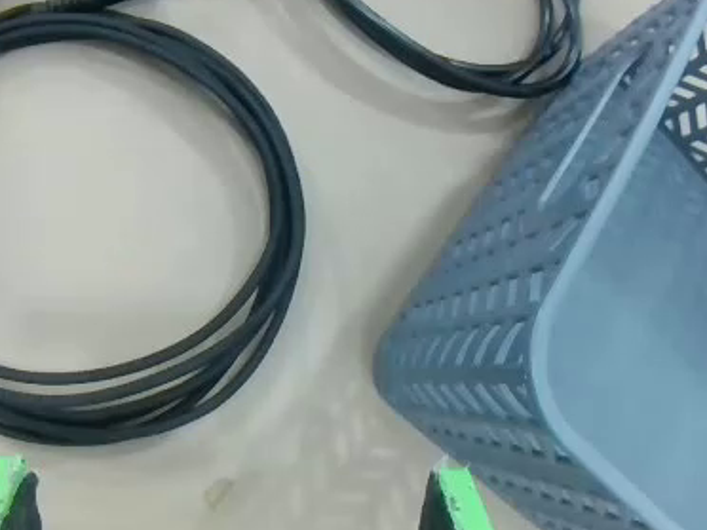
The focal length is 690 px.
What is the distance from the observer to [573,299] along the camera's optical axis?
0.983ft

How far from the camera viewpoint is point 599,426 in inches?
11.65

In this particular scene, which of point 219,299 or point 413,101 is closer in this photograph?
point 219,299

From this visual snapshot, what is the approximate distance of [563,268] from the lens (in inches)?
6.04

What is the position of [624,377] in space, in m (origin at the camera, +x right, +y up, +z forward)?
(0.127, -0.051, 0.305)

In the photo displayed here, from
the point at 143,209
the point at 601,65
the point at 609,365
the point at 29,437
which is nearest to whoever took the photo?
the point at 29,437

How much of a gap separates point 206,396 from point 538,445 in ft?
0.41

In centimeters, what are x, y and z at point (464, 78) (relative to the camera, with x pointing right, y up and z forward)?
(4.7, 7.9, 28.3)

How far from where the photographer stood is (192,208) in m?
0.25

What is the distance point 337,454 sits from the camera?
25.7 cm

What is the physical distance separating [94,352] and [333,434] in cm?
9.4

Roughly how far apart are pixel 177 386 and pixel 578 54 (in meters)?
0.24

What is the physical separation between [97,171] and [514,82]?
0.590ft

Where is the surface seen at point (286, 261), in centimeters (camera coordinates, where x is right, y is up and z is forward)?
(-2.4, 0.1, 24.8)

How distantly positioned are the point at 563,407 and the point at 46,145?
238 mm

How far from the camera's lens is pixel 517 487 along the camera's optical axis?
23.2cm

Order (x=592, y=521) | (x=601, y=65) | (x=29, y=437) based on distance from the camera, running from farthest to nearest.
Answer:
(x=601, y=65) → (x=29, y=437) → (x=592, y=521)

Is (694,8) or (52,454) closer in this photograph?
(694,8)

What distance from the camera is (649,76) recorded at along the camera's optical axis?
192 millimetres

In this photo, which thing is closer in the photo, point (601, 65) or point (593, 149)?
point (593, 149)

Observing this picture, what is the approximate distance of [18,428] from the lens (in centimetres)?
21.0

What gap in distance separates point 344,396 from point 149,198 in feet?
0.34

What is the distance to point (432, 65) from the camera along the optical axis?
10.98 inches
